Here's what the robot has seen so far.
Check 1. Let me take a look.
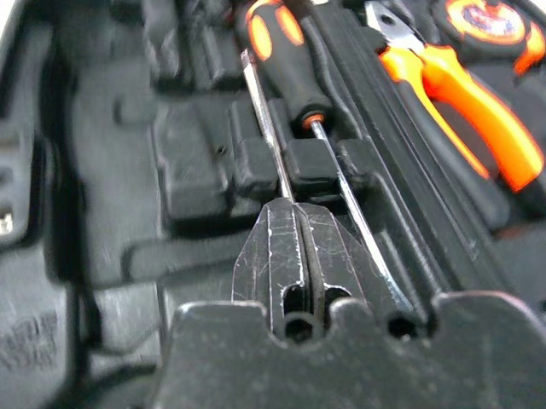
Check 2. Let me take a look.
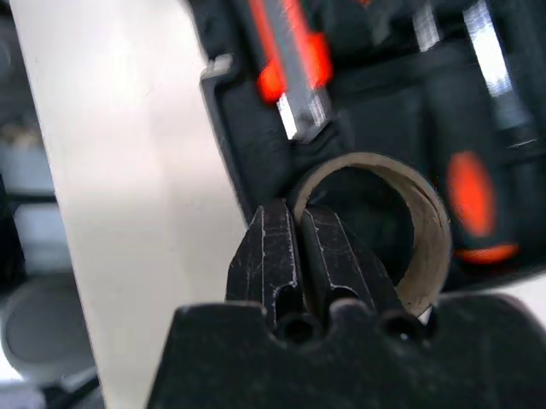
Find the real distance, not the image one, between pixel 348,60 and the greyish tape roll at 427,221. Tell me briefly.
Around 6.8 cm, point to point.
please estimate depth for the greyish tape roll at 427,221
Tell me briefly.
12.2 cm or so.
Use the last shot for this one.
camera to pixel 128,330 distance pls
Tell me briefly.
Depth: 13.9 cm.
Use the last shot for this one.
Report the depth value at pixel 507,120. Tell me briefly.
Looks like 12.9 cm.
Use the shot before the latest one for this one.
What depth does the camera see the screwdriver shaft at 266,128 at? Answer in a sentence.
It's roughly 12.3 cm from the lens.
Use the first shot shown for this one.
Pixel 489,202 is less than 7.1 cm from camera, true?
No
